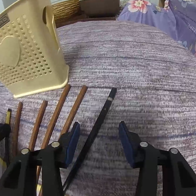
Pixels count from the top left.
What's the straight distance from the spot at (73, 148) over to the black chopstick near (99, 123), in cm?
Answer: My estimate is 5.2 centimeters.
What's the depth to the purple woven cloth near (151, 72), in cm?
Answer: About 17.4 centimeters.
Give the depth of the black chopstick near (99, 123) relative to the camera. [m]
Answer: It's 0.132 meters away.
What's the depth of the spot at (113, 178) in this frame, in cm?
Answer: I'd say 9.1 centimeters.
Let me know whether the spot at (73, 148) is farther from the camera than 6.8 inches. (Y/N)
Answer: N.
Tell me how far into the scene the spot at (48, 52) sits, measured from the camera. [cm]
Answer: Roughly 12.1 centimeters from the viewpoint.
